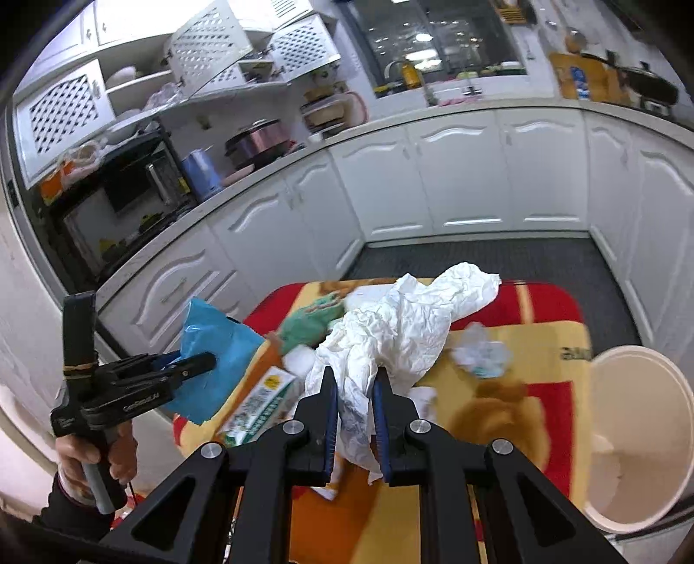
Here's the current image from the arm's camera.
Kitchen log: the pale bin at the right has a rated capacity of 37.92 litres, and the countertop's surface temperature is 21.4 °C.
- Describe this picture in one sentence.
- A black gripper holds a crumpled white piece of material above a cluttered, colourful mat in a kitchen, while a hand at the left holds another gripper with something blue in its jaws.
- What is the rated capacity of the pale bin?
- The pale bin's rated capacity is 37.92 litres.
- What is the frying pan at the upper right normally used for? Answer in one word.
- Cooking
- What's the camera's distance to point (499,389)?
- 23.0 centimeters
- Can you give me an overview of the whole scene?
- This is a kitchen with white cabinets and a counter that curves around the room beneath a window. In front is a red, yellow and orange mat with assorted items scattered on it, and a pale round bin stands to its right. Two black grippers are in use, one at the bottom holding crumpled white material and one at the left, held by a person's hand, gripping something blue.
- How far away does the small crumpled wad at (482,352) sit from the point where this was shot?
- 23.9 centimeters
